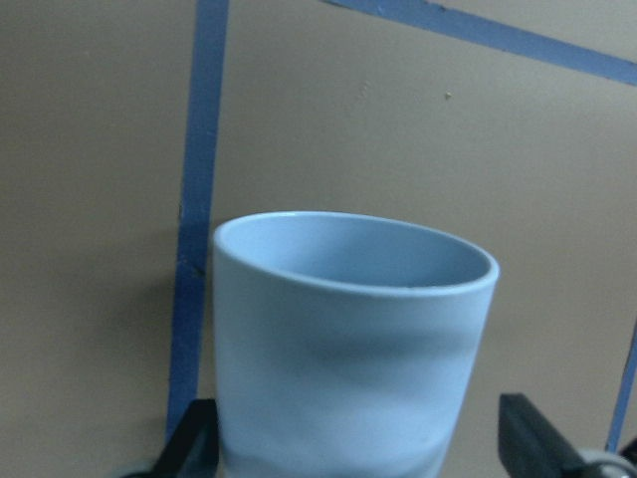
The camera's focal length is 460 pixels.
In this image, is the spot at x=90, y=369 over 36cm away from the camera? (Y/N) N.
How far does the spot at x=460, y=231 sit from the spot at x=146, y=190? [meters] ~0.128m.
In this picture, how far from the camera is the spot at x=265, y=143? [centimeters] ~16.3cm.
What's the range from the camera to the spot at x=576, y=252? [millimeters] ~228mm.
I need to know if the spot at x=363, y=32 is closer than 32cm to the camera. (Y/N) Y.
